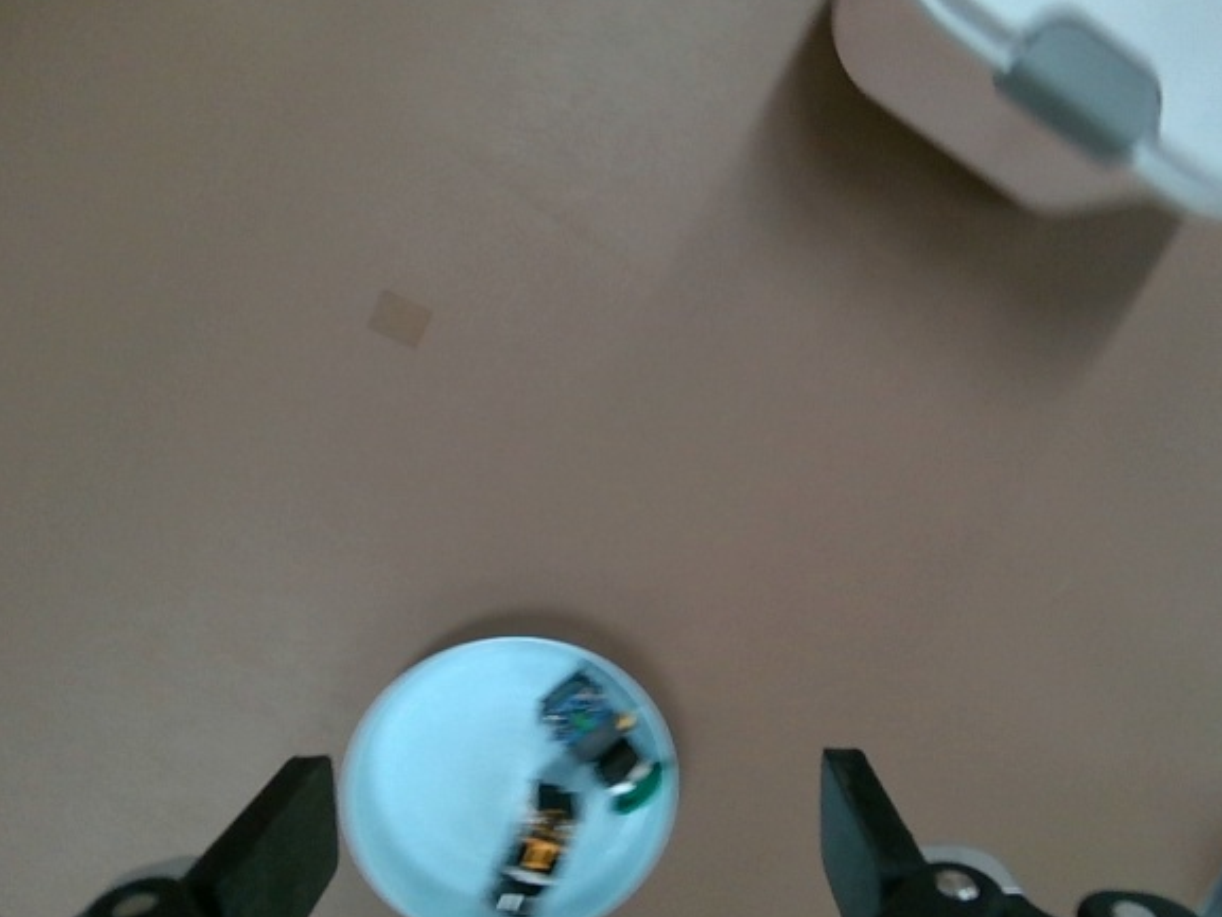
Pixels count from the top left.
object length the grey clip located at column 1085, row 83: 6.9 cm
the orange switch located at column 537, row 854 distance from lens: 45.4 cm
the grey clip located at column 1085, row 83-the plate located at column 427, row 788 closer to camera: The grey clip
